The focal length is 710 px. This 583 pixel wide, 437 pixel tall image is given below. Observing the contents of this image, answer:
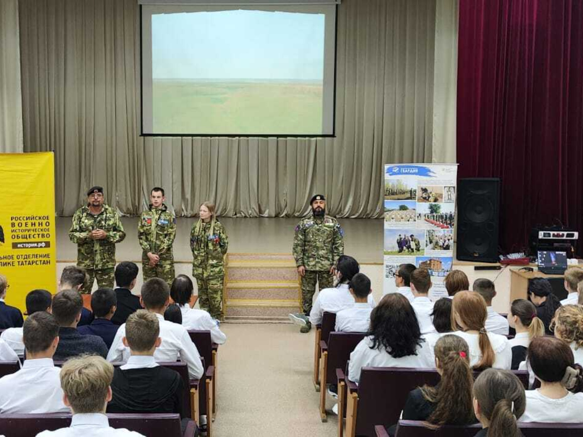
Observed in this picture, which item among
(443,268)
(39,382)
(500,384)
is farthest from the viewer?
(443,268)

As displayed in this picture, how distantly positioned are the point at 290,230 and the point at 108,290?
22.8 feet

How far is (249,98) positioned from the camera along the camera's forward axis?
1243 cm

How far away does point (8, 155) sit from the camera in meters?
7.02

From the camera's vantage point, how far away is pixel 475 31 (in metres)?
8.53

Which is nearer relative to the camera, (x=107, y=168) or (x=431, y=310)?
(x=431, y=310)

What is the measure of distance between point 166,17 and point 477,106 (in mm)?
6038

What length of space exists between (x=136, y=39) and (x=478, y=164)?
260 inches

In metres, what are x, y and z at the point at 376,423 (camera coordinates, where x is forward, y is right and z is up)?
(3.80, 0.46, -1.10)

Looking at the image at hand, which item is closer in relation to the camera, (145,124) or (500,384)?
(500,384)

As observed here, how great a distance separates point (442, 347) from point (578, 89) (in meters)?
6.48

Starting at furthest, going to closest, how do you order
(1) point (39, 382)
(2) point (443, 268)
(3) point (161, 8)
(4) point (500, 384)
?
(3) point (161, 8) > (2) point (443, 268) > (1) point (39, 382) > (4) point (500, 384)

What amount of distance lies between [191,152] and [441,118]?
4.78 m

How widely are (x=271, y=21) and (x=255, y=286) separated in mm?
5958

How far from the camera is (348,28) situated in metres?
12.2

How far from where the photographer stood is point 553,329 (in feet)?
14.9

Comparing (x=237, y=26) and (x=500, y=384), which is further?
(x=237, y=26)

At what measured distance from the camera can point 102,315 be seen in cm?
424

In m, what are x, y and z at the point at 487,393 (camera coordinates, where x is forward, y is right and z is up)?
(2.42, 0.67, -0.60)

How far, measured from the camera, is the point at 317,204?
7198mm

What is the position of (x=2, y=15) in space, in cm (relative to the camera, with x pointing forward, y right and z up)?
(1024, -423, 297)

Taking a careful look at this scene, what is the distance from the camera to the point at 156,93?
12.3 m

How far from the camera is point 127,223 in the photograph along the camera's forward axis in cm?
1170
